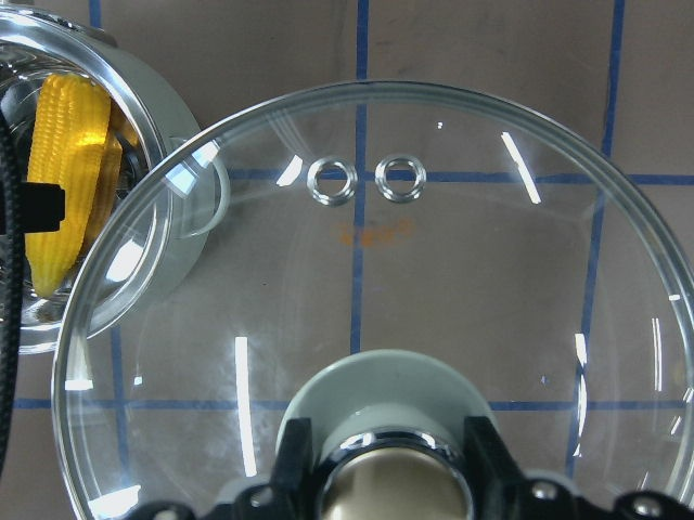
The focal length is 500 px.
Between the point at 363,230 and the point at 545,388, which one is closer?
the point at 363,230

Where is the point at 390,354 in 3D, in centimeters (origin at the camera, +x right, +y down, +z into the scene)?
(1.1, 3.0, 15.3)

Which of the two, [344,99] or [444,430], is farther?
[344,99]

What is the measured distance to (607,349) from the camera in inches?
19.78

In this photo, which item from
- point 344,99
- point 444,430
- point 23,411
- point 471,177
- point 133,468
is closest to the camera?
point 444,430

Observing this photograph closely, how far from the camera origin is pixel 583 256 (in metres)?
0.475

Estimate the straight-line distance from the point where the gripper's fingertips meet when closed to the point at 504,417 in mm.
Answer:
390

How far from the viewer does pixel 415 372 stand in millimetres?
150

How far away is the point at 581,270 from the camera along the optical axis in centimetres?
48.3

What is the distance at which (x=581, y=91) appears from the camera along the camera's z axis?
471 mm

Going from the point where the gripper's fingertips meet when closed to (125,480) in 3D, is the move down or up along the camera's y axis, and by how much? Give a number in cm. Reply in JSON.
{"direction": "down", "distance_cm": 3.5}

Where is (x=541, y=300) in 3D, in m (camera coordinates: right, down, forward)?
(0.188, 0.044, 0.500)

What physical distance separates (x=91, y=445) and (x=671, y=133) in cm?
53.4

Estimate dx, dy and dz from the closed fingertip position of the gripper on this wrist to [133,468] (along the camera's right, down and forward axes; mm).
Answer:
(-108, 34, 63)

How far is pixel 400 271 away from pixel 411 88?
32.0 centimetres

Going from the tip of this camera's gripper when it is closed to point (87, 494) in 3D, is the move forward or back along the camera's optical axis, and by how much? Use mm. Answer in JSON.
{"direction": "forward", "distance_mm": 33}

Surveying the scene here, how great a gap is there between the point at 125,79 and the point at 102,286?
7.75 inches

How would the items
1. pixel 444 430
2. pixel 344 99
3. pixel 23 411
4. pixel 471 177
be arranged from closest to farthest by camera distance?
pixel 444 430 → pixel 344 99 → pixel 471 177 → pixel 23 411

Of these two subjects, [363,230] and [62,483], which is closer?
[363,230]

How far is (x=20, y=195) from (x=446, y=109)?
0.212m

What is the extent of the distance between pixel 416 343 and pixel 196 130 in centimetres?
27.8

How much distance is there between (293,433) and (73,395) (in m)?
0.114

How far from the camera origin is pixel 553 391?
0.509 m

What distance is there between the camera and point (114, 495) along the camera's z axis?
20.2 centimetres

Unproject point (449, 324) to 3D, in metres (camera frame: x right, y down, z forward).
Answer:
(0.095, 0.067, 0.498)

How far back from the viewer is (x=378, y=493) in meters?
0.124

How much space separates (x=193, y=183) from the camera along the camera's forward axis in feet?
0.706
